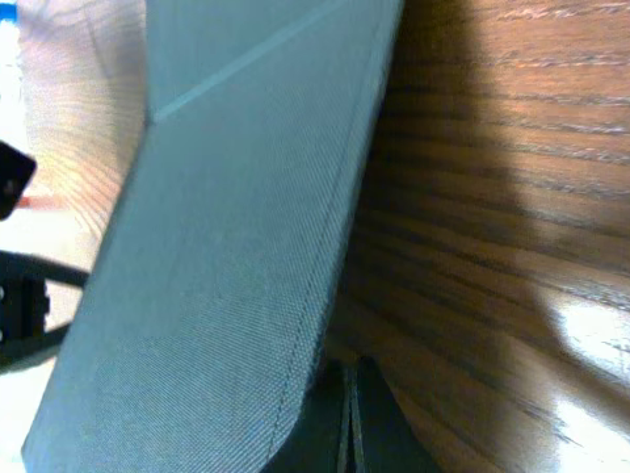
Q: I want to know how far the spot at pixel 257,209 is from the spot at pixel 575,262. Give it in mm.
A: Estimated: 84mm.
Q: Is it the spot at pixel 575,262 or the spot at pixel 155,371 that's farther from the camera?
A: The spot at pixel 155,371 sits farther back.
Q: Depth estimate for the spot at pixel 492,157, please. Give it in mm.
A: 97mm.
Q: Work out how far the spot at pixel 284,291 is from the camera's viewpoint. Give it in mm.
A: About 105mm.
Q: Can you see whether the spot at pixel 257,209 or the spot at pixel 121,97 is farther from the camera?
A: The spot at pixel 121,97 is farther.
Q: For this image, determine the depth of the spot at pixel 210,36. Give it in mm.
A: Estimated at 184mm.
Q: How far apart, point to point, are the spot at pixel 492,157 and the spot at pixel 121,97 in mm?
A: Around 289mm.
